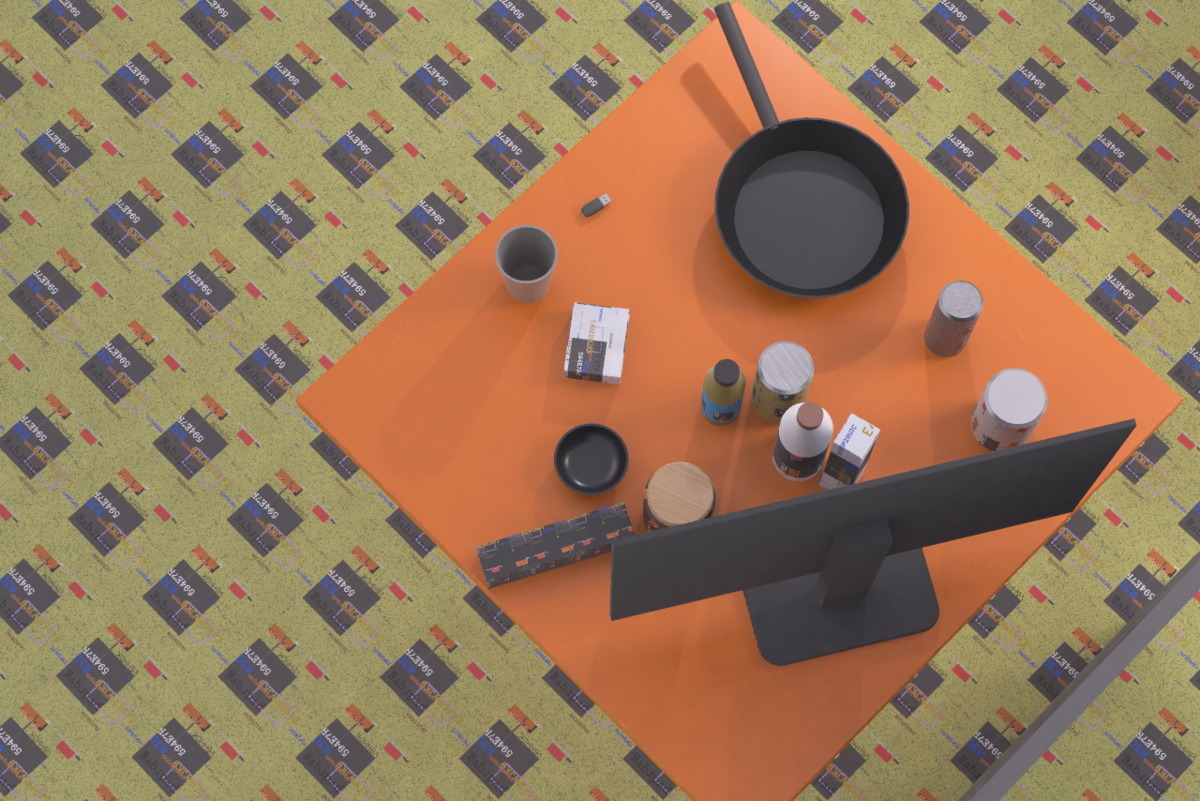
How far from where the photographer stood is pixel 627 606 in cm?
264.0

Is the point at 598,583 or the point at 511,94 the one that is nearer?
the point at 598,583

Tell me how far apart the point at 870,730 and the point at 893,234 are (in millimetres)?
975

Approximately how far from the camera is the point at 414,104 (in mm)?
3892

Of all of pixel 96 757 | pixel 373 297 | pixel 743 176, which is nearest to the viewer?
pixel 743 176

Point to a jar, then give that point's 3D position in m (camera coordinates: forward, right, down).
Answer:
(677, 496), at (2.731, 0.090, 0.111)

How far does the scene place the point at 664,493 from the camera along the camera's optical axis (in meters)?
2.732

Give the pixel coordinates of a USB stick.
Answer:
(595, 205)

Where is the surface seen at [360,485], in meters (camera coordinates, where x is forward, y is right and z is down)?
(3.692, -0.376, 0.133)

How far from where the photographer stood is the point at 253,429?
3720 mm

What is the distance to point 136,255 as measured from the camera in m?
3.809

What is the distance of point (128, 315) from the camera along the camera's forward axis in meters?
3.777

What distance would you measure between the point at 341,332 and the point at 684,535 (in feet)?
4.880

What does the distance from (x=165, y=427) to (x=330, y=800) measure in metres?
0.651

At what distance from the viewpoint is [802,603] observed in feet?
9.120

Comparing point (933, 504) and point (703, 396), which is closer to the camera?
point (933, 504)

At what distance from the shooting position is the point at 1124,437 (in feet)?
8.031

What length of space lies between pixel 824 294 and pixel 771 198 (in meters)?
0.156

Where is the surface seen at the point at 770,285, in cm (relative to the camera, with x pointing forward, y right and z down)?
(286.5, 20.7, -14.0)
